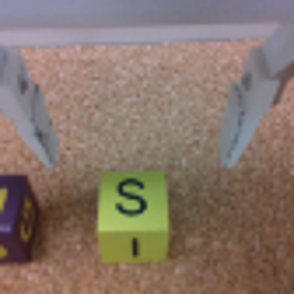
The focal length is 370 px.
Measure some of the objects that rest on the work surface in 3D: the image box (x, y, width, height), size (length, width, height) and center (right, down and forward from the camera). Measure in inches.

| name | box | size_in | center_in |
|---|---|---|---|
| yellow-green letter cube | [98, 172, 70, 90] | [1.4, 1.3, 1.4] | [-0.3, 1.5, 7.6] |

